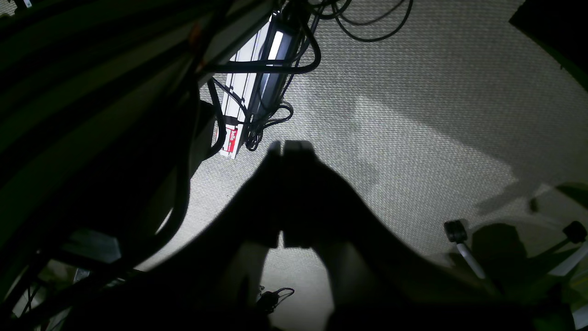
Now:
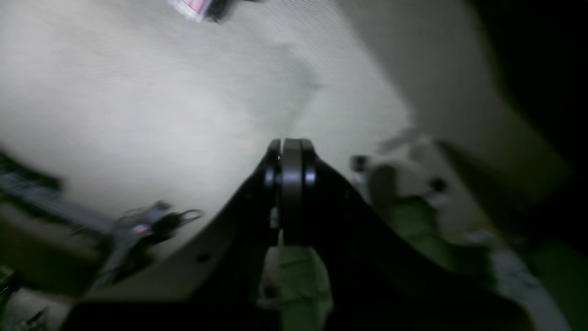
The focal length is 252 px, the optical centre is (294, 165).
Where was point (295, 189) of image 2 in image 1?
moved
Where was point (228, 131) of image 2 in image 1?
out of view
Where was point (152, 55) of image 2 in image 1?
out of view
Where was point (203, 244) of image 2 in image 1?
on the gripper
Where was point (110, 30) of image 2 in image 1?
out of view
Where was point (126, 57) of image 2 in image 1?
out of view
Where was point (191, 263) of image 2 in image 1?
on the gripper
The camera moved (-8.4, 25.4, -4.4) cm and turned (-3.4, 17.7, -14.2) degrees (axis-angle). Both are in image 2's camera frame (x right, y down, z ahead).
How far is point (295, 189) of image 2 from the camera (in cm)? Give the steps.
Match in image 1: it moved, so can't triangulate
Estimated depth ≈ 9.1 cm
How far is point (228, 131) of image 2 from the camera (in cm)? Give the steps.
Match in image 1: out of view, so can't triangulate
Estimated depth ≈ 21.4 cm
